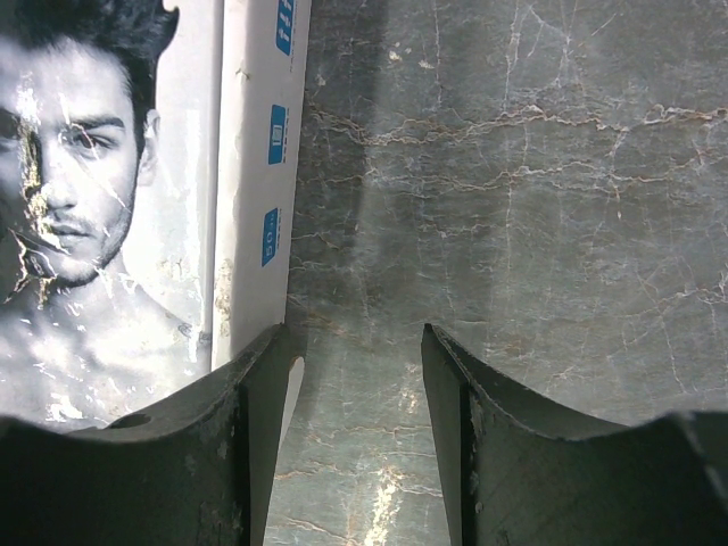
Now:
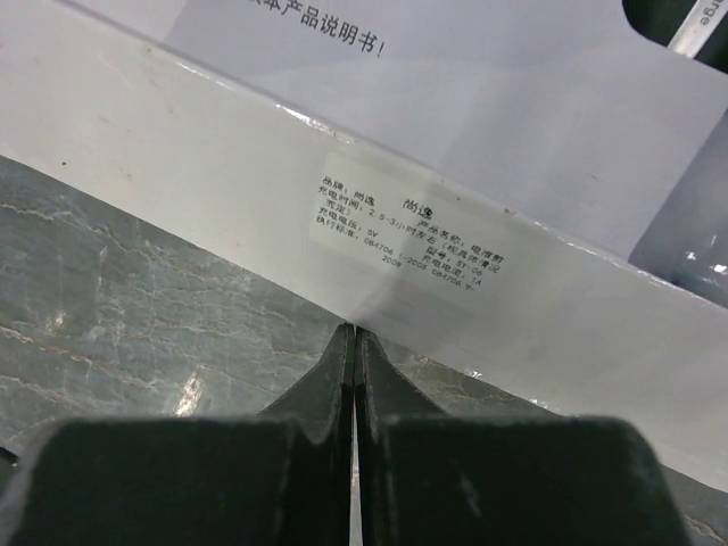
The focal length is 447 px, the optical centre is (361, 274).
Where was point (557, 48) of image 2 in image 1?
out of view
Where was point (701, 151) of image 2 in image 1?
out of view
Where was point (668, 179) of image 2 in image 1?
out of view
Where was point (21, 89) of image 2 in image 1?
out of view
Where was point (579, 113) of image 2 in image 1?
out of view
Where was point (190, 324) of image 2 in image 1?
out of view
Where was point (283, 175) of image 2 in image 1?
out of view
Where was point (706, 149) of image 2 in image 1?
out of view
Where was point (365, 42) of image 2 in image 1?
out of view
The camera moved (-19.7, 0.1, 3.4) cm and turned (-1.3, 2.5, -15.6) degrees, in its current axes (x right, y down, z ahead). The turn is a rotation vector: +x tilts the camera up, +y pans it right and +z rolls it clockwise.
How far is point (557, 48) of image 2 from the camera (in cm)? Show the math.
In image 1: out of view, so can't triangulate
Depth by eye ~ 8.1 cm
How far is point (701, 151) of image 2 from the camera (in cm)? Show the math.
In image 1: out of view, so can't triangulate
Depth by eye ~ 8.2 cm
